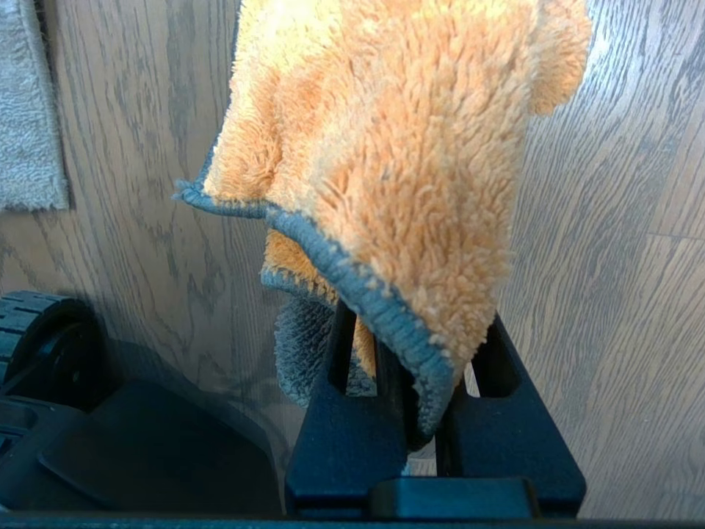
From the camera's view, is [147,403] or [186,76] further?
[147,403]

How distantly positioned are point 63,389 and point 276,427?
0.220 meters

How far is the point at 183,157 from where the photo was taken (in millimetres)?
434

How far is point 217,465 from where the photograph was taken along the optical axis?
0.494 m

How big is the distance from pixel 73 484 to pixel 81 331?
0.180m

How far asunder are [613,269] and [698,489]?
1.054ft

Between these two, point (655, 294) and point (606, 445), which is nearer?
point (655, 294)

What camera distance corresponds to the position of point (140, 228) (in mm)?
468

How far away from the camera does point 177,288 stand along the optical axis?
0.491 metres

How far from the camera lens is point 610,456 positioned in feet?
1.744

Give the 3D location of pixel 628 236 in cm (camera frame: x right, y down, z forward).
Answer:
(25.3, -2.7, 42.3)

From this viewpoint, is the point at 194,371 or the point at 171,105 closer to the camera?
the point at 171,105

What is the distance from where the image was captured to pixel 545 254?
1.434 ft

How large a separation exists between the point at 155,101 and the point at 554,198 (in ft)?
1.184

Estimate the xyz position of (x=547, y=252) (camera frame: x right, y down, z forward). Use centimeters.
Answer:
(18.2, -1.2, 43.5)

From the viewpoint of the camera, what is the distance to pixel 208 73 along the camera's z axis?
1.317ft

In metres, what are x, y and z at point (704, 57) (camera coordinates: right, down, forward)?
(0.277, -0.163, 0.357)

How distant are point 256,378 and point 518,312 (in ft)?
0.943

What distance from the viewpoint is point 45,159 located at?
43.0 centimetres

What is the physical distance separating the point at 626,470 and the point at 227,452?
0.459 m

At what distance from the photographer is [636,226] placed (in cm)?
41.8
